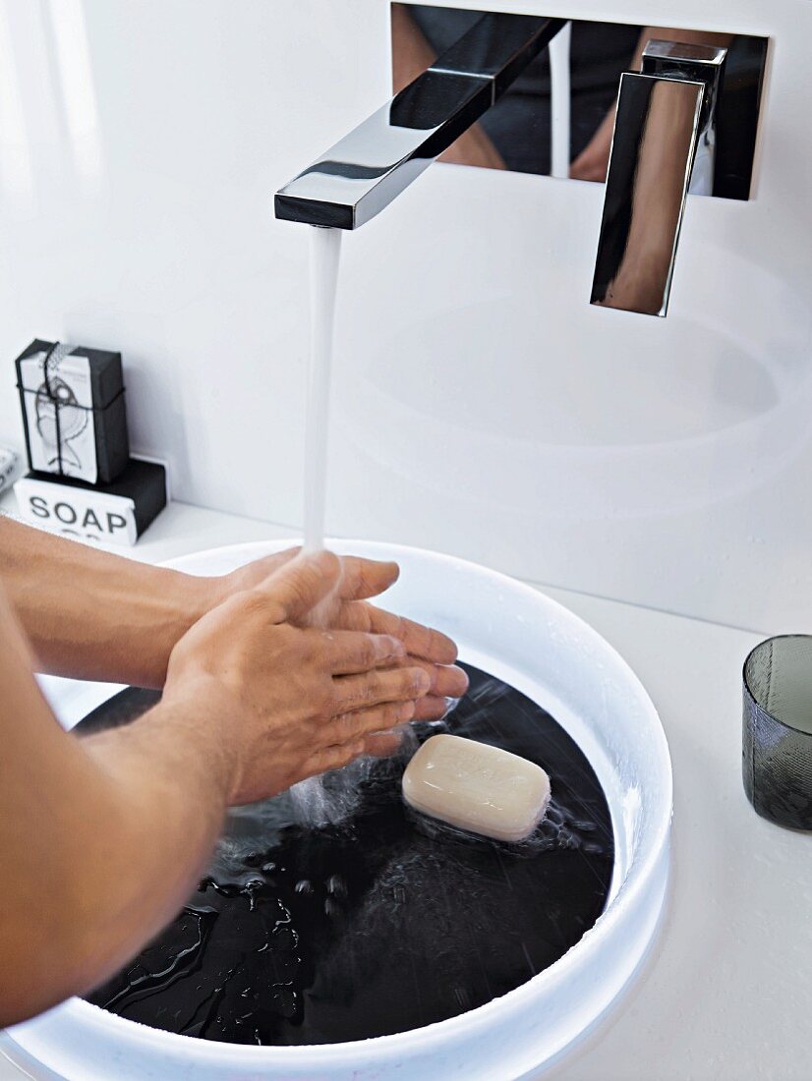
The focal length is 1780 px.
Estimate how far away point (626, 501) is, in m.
1.152
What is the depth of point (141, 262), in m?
1.195
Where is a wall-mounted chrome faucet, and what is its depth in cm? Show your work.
Position in the image: (647, 142)
Edge pixels: (279, 194), (755, 133)
Size in the image = √((755 − 279)² + (194 − 133)²) = 480 px
True size ≈ 24.5 cm
Depth = focal length × true size / size in the image = 1780 × 24.5 / 480 = 90.9 cm
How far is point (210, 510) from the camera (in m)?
1.301
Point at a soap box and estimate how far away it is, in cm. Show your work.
Position in the image: (95, 503)
Edge pixels: (18, 506), (165, 499)
Size in the image = √((165 − 18)² + (506 − 499)²) = 147 px
True size ≈ 10.5 cm
Depth = focal length × true size / size in the image = 1780 × 10.5 / 147 = 127.1 cm
